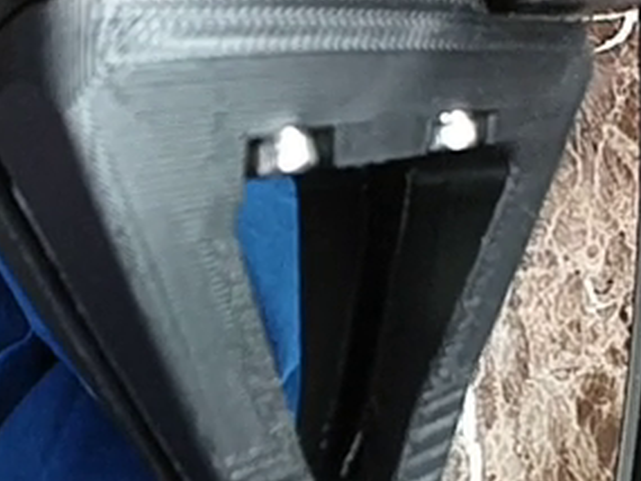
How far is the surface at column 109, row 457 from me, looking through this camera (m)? 0.209
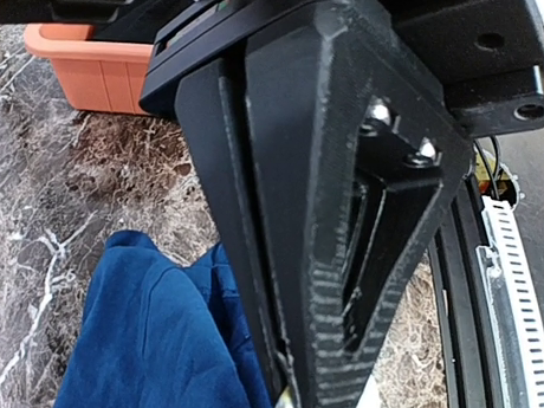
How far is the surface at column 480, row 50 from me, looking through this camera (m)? 0.076
